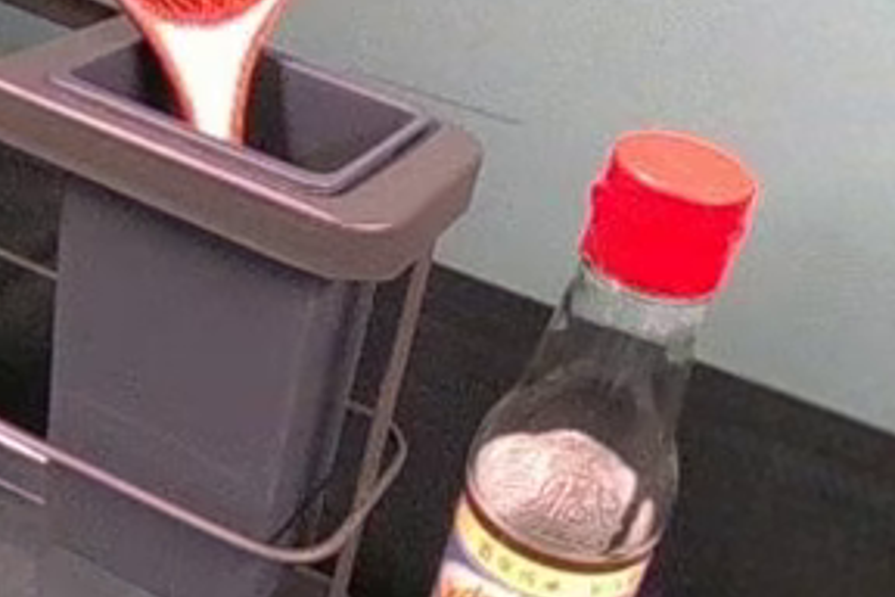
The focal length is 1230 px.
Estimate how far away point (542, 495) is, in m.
0.266
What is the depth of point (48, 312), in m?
0.456
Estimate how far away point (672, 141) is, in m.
0.248
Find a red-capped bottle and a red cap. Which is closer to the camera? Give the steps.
Red-capped bottle: at (573, 467), depth ≈ 26.3 cm
Red cap: at (675, 197), depth ≈ 22.9 cm
Compare the depths: 22.9 < 26.3
Closer: red cap
